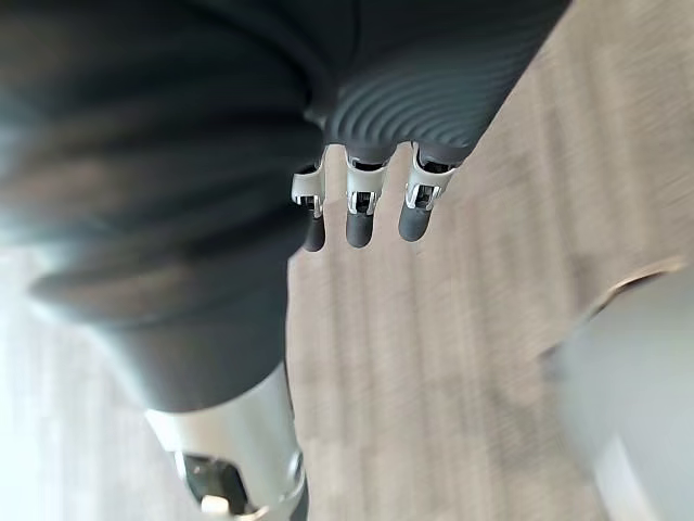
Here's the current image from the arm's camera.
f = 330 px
Calculate the distance from pixel [261, 88] to pixel [374, 187]. (in cm) Leave out the unit.
10.9

depth of pixel [654, 94]
(in cm) Leave out the unit.
44.5

How far is pixel [374, 187] from where the picture was taken (cm)? Leave out the unit.
15.4

Nearer to camera: pixel [123, 467], or pixel [261, 88]?
pixel [261, 88]

am i right that pixel [505, 110] is further from camera than pixel [412, 72]
Return a boolean.
True

